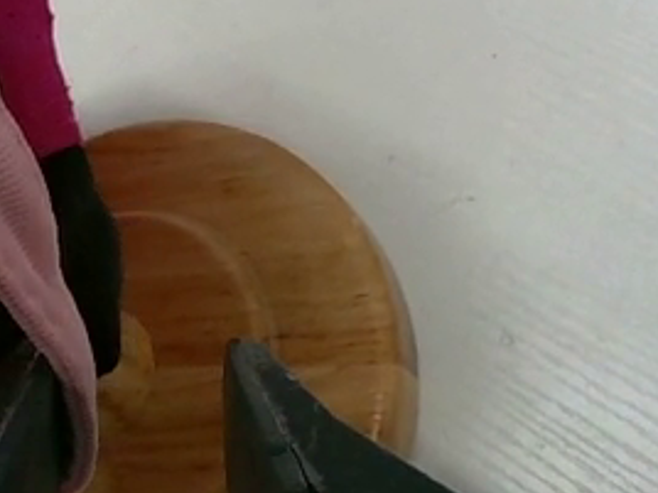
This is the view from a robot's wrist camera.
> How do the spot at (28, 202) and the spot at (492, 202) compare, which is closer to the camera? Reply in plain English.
Closer: the spot at (28, 202)
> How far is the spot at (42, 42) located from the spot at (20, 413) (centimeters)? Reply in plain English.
roughly 6.8 centimetres
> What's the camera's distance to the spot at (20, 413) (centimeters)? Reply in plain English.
10.5 centimetres from the camera.
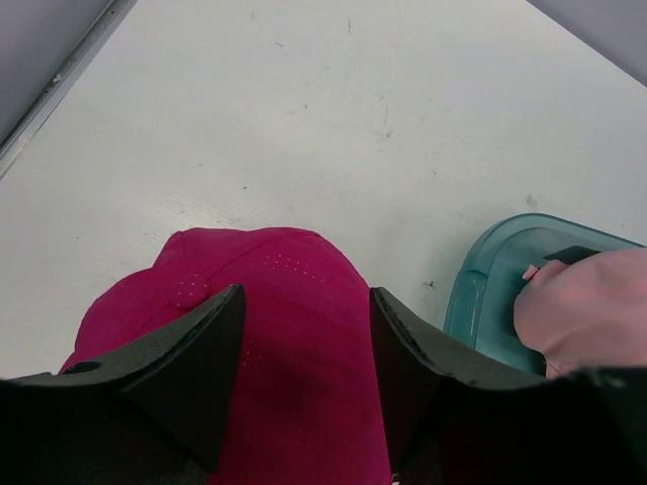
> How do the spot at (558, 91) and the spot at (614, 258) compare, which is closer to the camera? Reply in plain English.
Closer: the spot at (614, 258)
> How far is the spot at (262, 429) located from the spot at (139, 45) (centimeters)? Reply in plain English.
roughly 38.5 centimetres
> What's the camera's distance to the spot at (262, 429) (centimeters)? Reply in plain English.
15.4 centimetres from the camera.
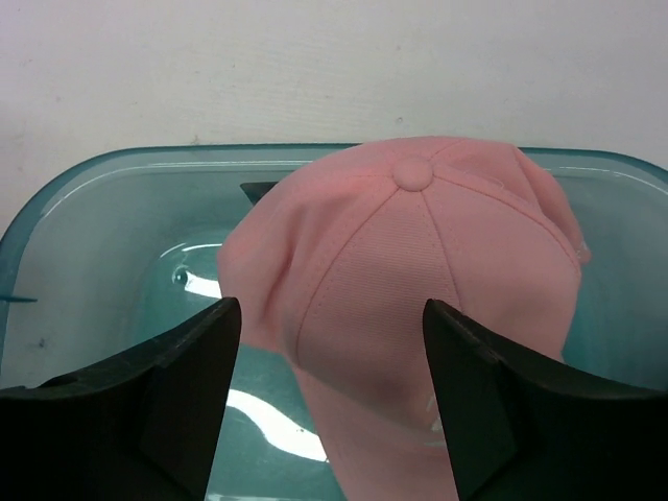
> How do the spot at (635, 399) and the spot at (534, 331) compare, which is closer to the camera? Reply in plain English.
Closer: the spot at (635, 399)
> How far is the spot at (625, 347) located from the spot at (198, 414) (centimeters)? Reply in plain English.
roughly 24.9 centimetres
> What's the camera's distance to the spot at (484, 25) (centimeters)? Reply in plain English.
28.7 centimetres from the camera.
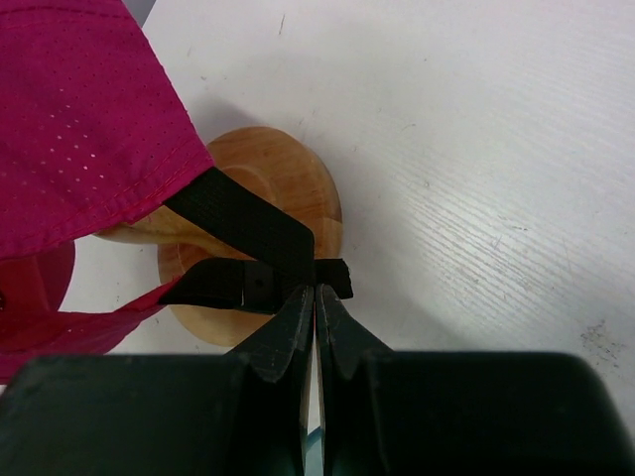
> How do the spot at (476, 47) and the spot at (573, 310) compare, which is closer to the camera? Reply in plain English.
Closer: the spot at (573, 310)
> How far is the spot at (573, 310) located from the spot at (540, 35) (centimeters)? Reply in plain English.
roughly 14.3 centimetres
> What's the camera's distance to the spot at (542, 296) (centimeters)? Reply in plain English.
18.5 centimetres from the camera.
